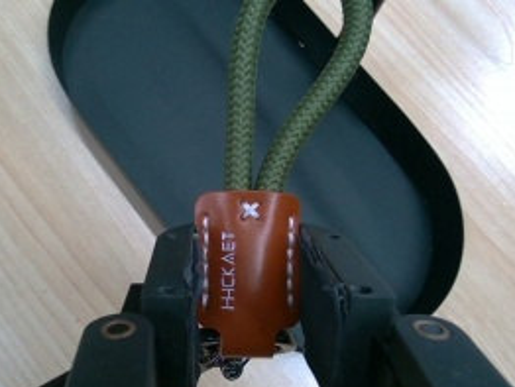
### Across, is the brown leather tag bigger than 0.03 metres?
No.

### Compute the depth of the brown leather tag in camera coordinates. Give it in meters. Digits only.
0.08

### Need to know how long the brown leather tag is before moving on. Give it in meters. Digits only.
0.03

